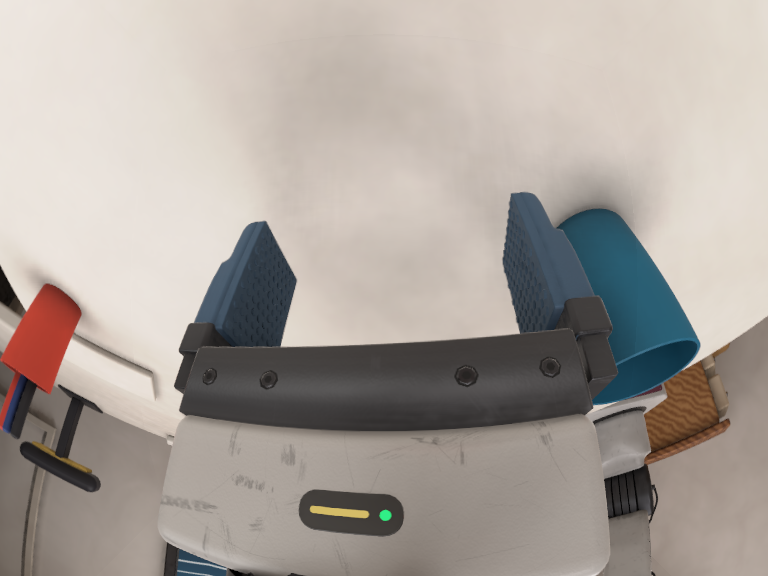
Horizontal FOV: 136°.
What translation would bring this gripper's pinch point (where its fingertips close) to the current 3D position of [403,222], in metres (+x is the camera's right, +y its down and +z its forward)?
(0.008, -0.016, 0.041)

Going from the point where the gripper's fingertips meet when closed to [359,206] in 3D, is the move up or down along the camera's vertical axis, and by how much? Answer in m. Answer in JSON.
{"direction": "up", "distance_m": 0.023}

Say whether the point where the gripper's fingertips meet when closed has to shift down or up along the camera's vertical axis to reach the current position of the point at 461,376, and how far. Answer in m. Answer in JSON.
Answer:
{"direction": "down", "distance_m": 0.037}

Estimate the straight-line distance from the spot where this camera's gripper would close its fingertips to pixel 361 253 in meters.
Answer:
0.06

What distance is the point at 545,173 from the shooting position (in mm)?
140

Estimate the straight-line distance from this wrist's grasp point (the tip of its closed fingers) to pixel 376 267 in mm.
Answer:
70

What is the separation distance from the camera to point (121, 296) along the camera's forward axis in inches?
9.43

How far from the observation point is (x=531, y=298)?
96 millimetres

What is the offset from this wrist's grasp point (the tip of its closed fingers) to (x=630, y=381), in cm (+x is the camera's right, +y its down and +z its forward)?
(13.9, 7.3, 1.2)

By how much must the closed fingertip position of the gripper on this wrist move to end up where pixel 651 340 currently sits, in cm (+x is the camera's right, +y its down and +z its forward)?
(10.3, 4.0, -3.5)

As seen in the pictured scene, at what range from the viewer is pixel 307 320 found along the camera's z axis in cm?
24.9

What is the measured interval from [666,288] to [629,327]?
0.113 ft

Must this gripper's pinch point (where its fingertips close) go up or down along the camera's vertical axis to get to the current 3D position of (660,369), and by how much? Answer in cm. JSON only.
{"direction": "down", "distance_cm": 6.5}

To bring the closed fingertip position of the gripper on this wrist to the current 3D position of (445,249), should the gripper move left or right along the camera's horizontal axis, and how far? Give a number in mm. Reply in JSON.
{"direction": "right", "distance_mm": 33}

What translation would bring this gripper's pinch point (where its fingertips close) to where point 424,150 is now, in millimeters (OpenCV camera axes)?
(16, -43, 7)

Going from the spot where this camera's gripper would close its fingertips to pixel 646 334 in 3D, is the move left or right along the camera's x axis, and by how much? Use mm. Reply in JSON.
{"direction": "right", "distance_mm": 102}

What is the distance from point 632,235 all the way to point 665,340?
69 millimetres

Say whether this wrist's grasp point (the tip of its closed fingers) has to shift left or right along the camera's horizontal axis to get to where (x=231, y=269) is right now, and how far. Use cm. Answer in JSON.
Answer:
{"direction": "left", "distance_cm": 5.6}

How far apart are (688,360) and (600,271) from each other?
0.07 m

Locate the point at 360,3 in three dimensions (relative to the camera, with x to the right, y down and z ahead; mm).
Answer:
(-9, -105, 87)
